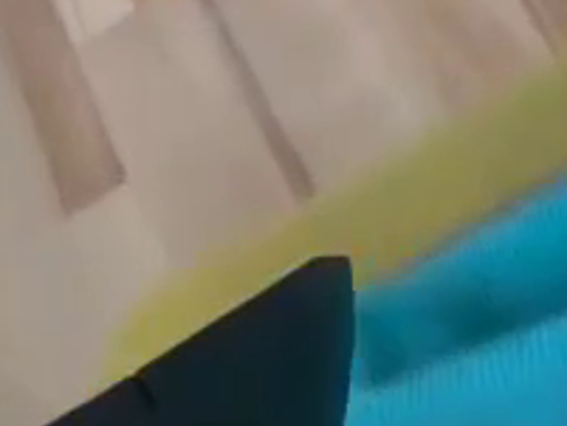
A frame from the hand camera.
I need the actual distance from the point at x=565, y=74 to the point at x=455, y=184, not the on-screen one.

3.7 centimetres.

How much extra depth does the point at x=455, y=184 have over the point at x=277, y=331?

12.7 centimetres.

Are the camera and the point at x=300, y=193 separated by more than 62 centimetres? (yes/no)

No.

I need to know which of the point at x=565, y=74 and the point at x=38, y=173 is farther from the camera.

The point at x=38, y=173.

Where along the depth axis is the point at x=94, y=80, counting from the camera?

32.0 centimetres.

